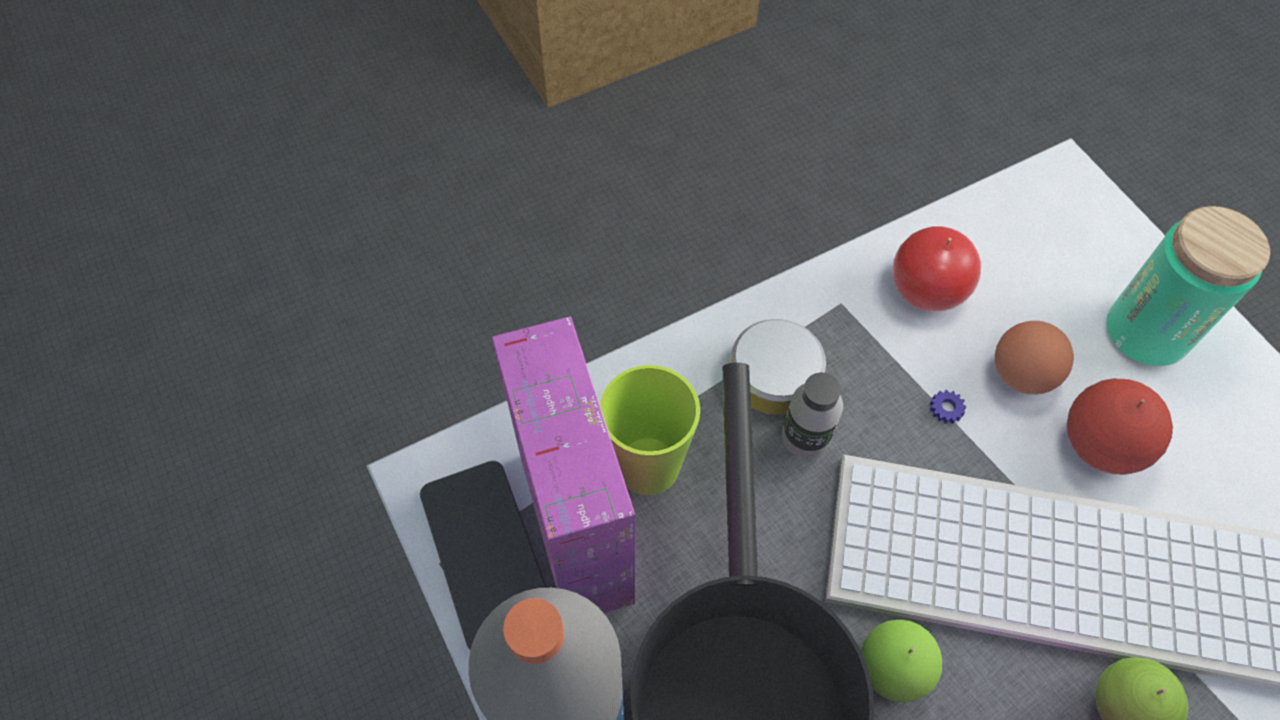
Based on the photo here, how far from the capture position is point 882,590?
2.731 ft

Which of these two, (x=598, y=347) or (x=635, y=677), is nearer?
(x=635, y=677)

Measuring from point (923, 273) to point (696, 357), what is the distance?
22.0cm

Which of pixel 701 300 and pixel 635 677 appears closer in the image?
pixel 635 677

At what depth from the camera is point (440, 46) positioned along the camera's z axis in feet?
7.56

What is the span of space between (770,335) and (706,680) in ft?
1.01

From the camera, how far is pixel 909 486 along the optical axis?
87.7 cm

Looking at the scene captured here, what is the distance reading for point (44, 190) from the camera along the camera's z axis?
2.10m

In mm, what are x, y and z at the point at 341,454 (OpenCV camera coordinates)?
(-529, 168, 1817)

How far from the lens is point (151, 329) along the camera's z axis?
1.94m

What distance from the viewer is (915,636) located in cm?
77.7

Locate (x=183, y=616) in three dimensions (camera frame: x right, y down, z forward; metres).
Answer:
(-0.746, 0.419, 1.676)

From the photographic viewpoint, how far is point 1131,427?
2.767 ft

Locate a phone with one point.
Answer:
[480, 542]

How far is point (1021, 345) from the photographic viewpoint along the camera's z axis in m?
0.90

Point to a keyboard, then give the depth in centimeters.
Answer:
[1057, 570], 84.1 centimeters

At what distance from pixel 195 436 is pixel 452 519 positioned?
1.15m

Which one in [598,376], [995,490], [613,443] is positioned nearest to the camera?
[613,443]

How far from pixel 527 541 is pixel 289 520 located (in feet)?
3.40
